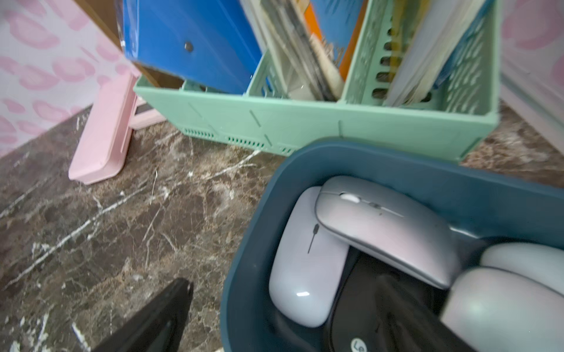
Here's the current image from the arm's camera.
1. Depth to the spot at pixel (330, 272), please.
About 16.2 centimetres.
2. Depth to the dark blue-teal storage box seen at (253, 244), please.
About 15.6 centimetres.
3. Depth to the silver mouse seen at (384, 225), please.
About 14.4 centimetres.
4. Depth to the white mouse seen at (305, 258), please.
About 16.9 centimetres.
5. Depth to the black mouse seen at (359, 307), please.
About 14.8 centimetres.
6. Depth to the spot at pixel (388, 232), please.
About 14.1 centimetres.
